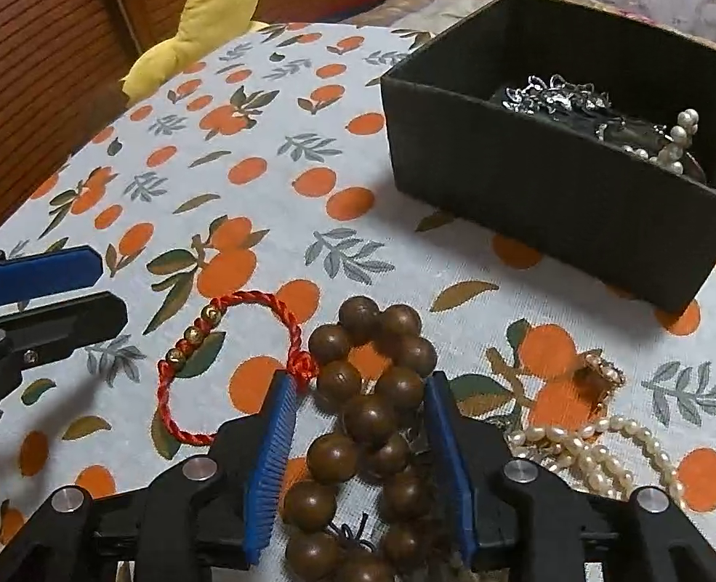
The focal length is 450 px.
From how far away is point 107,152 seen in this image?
27.3 cm

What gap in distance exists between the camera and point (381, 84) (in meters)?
0.14

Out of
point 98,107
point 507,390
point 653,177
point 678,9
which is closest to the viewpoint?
point 653,177

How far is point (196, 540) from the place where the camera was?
62 millimetres

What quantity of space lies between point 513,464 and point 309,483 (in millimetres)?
60

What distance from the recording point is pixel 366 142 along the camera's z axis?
0.714ft

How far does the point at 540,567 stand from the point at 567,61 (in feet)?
0.77

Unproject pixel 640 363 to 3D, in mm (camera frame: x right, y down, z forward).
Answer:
(93, 25, 126)

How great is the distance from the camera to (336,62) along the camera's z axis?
283mm

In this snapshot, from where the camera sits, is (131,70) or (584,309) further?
(131,70)

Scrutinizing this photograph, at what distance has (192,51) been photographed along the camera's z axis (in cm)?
47.1

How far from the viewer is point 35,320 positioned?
0.12 m

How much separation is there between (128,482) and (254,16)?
3.214 feet

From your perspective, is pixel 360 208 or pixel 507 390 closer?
pixel 507 390

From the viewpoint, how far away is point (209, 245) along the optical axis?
0.631 feet

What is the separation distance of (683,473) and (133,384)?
0.19m

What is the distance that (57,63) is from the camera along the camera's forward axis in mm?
570

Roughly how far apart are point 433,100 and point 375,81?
0.14 m

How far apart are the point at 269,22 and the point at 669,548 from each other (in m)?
1.08

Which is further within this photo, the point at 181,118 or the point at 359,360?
the point at 181,118

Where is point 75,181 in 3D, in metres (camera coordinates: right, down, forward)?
(-0.196, -0.074, 0.260)

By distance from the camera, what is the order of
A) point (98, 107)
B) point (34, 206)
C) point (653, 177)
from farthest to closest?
point (98, 107) > point (34, 206) > point (653, 177)

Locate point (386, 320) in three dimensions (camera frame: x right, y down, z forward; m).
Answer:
(0.009, 0.009, 0.142)
